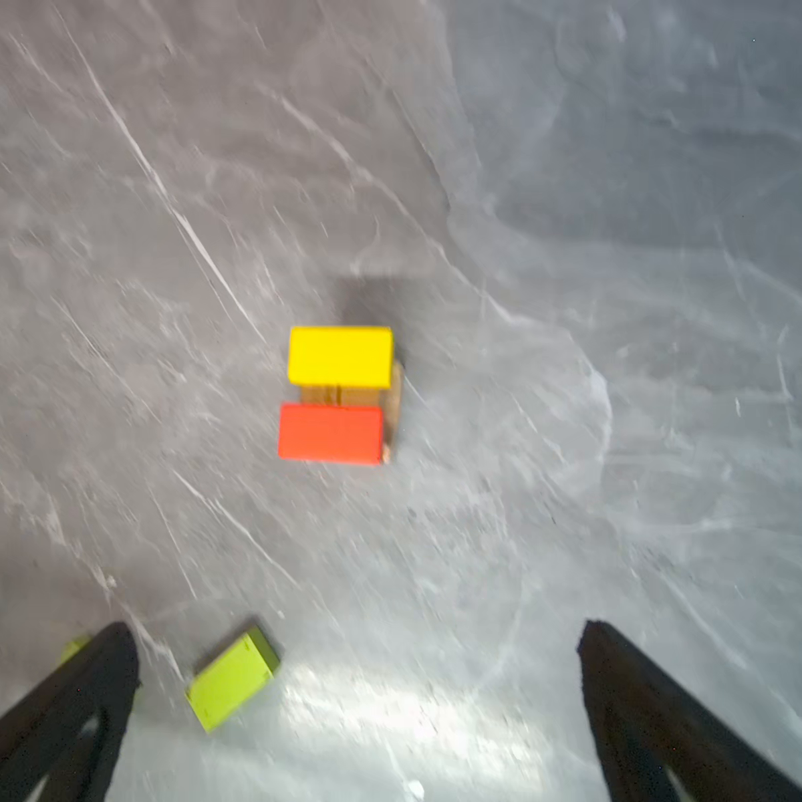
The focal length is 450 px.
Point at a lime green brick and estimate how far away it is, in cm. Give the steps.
Location: (239, 672)
Edges: (194, 712), (270, 645)
Apparent span = √((270 − 194)² + (712 − 645)²) = 101 px
Physical span ≈ 6.5 cm
Distance = focal length × physical span ÷ apparent span = 450 × 6.5 ÷ 101 = 29.0 cm
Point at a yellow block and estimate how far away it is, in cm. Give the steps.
Location: (337, 355)
Edges: (290, 354), (392, 358)
Apparent span = √((392 − 290)² + (358 − 354)²) = 102 px
Physical span ≈ 6.0 cm
Distance = focal length × physical span ÷ apparent span = 450 × 6.0 ÷ 102 = 26.5 cm
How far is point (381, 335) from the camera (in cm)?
25.4
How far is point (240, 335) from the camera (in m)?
0.34
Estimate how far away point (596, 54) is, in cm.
30.8
